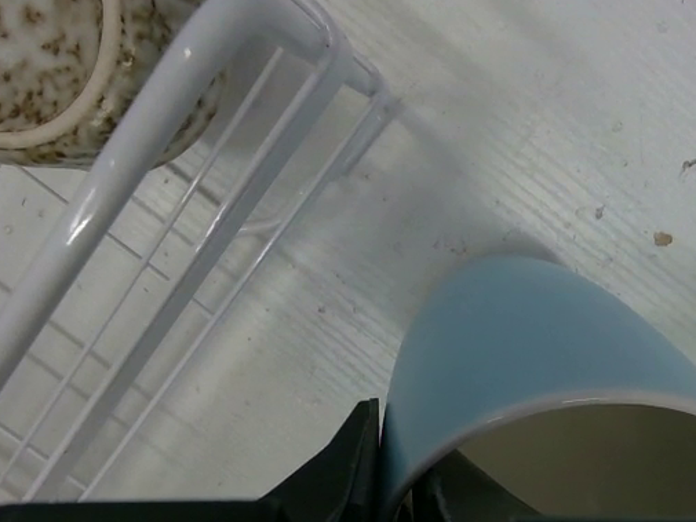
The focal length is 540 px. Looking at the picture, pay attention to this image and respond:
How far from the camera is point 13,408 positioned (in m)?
0.248

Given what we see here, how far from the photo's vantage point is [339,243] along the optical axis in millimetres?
202

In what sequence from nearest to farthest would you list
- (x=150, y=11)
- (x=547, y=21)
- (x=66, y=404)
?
1. (x=150, y=11)
2. (x=547, y=21)
3. (x=66, y=404)

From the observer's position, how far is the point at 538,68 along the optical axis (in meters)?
0.175

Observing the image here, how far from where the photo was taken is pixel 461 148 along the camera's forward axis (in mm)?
186

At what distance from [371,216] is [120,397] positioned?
0.445 feet

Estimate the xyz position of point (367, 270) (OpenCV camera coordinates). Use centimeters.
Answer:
(0.7, 0.4, 20.4)

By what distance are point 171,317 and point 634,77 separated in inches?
7.49

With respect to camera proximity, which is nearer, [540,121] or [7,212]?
[540,121]

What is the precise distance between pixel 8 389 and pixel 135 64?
0.624 ft

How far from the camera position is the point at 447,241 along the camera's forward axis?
196mm

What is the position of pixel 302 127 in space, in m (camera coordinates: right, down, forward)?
(-0.015, -0.046, 0.190)

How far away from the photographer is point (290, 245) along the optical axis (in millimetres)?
206

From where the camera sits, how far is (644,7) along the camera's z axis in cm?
16.6

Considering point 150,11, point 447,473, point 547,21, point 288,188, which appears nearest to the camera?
point 447,473

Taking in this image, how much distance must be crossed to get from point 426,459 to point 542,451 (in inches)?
2.57

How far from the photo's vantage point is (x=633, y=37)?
16.8cm

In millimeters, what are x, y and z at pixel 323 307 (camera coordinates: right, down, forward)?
(-9, 18, 211)

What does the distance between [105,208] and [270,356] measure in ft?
0.522

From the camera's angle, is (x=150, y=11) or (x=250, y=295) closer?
(x=150, y=11)

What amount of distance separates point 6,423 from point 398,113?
22.2cm

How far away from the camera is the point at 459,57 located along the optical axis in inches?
7.03
